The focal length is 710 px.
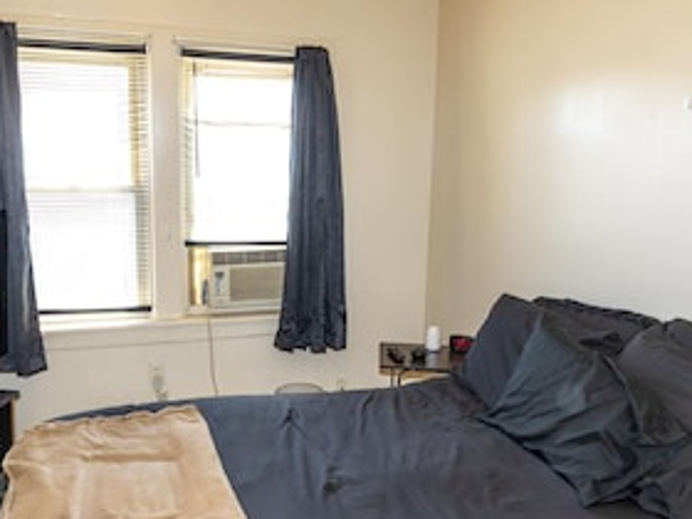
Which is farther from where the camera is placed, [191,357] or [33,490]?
[191,357]

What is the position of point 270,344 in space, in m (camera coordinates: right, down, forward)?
(-0.42, 0.47, 3.85)

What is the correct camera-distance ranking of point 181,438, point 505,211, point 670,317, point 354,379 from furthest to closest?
point 354,379 > point 505,211 > point 670,317 > point 181,438

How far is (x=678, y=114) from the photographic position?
247 centimetres

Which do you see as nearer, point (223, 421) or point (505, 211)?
point (223, 421)

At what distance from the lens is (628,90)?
8.78 ft

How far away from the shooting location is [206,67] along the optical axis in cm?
359

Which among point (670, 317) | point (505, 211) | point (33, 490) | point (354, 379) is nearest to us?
point (33, 490)

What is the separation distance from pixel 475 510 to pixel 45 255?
249 centimetres

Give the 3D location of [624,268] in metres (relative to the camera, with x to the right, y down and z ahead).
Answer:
(1.05, 0.03, 2.73)

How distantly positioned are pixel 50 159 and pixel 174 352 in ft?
3.71

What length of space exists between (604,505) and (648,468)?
0.51 ft

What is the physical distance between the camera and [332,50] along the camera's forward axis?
378cm

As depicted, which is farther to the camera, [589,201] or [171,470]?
[589,201]

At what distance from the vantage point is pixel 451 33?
384 centimetres

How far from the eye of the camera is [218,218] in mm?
3713

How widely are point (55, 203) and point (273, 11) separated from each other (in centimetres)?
146

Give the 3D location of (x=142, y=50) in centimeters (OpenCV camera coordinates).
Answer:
(-100, -102, 346)

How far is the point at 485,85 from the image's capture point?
354cm

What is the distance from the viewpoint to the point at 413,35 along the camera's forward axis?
12.9 ft

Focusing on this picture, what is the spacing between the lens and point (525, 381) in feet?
7.71

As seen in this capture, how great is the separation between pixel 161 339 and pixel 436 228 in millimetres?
1627

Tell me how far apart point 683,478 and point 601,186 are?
51.1 inches
